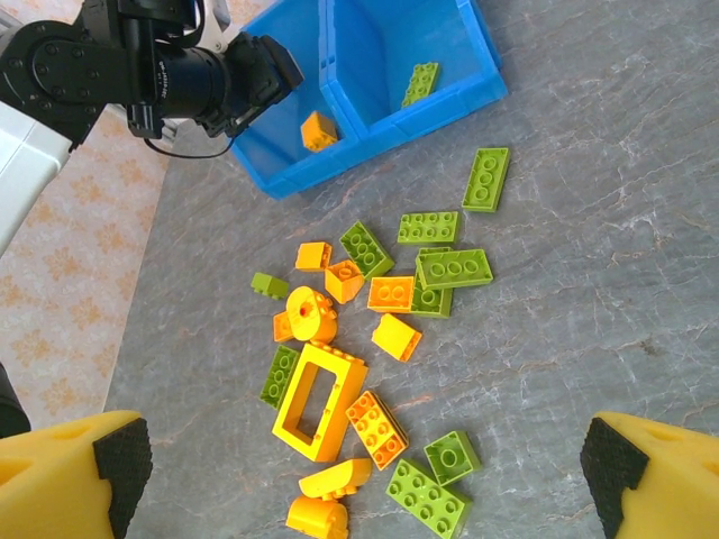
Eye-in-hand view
Query: How far forward must the end effector still travel before its fingertips come level with the studded green brick at (363, 247)?
[A] 3.8 centimetres
[B] 8.1 centimetres
[C] 17.2 centimetres
[D] 36.7 centimetres
Result: [D] 36.7 centimetres
Query: Is the long green brick at (438, 227) to the gripper's left or to its right?
[A] right
[B] left
Result: [A] right
Query: how far do the fingers have to go forward to get to the long green brick at (438, 227)
[A] 34.1 centimetres
[B] 103.7 centimetres
[C] 59.5 centimetres
Result: [A] 34.1 centimetres
